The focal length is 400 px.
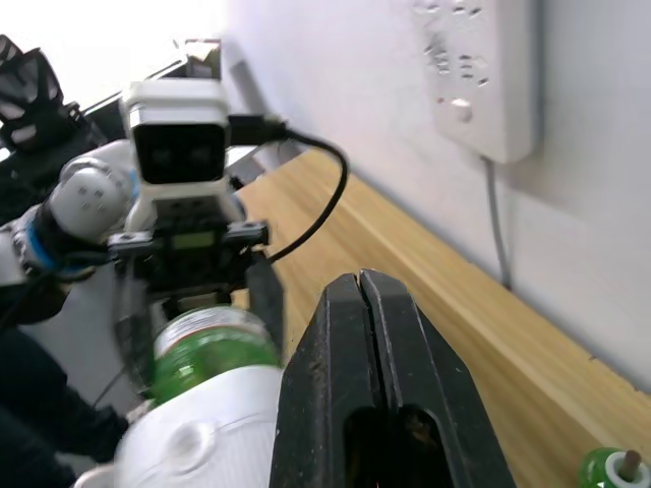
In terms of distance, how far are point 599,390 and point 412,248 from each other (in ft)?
0.76

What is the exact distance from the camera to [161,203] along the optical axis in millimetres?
201

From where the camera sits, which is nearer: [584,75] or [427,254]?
[584,75]

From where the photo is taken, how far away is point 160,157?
0.606ft

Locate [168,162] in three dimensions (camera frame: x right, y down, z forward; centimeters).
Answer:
(-7.5, -3.8, 18.8)

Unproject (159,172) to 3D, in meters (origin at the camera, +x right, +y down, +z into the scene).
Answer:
(-0.080, -0.034, 0.191)

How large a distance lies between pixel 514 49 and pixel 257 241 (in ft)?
0.57

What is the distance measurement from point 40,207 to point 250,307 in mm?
233

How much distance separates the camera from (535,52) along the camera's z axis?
218 mm

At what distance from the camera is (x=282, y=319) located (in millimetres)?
174

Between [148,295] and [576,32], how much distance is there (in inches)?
9.87

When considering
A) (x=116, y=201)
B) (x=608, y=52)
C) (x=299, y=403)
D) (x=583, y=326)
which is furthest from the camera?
(x=583, y=326)

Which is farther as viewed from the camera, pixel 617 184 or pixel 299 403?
pixel 617 184

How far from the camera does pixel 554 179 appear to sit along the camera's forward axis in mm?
280

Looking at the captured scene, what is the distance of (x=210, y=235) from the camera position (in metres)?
0.20

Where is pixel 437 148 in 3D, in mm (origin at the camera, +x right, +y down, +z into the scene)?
(112, -94, 400)

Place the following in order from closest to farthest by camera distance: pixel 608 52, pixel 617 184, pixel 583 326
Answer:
1. pixel 608 52
2. pixel 617 184
3. pixel 583 326

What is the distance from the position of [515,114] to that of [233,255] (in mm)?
187

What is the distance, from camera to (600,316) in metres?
0.32

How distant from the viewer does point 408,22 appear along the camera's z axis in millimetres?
327

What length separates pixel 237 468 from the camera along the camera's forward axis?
0.295 feet

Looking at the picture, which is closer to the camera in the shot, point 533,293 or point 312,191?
point 533,293

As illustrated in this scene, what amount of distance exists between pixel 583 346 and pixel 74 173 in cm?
43.9
